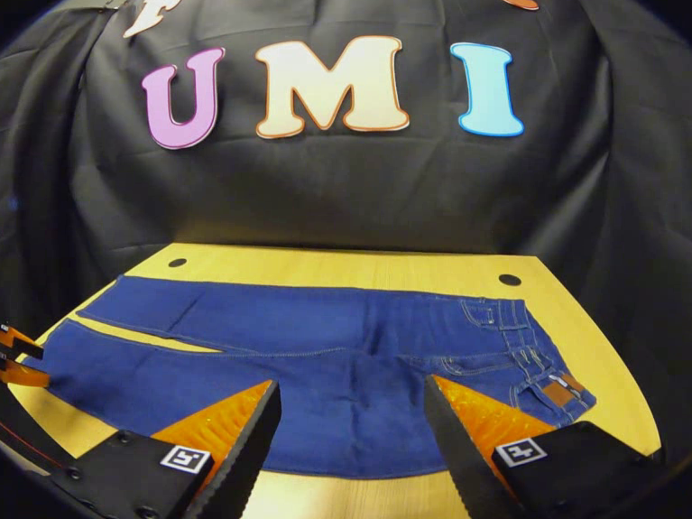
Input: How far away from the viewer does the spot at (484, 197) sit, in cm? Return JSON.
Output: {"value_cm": 60.1}
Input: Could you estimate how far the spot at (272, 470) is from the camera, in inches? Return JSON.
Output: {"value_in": 8.4}
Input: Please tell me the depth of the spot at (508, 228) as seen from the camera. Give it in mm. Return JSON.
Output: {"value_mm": 632}
